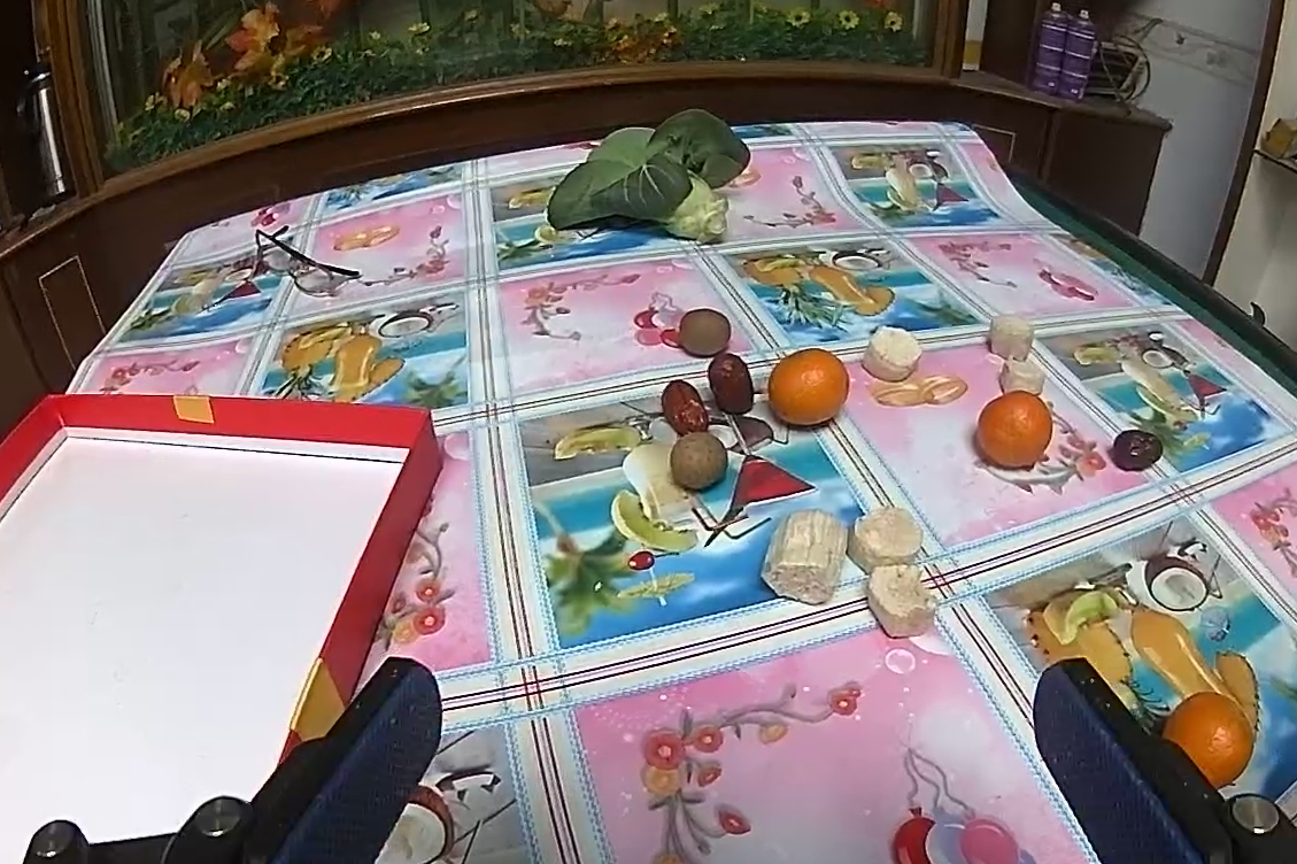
please estimate depth for the orange near (807, 387)
A rough figure will do. 28 cm.
The orange near (807, 387) width? A rough figure will do. 3 cm.
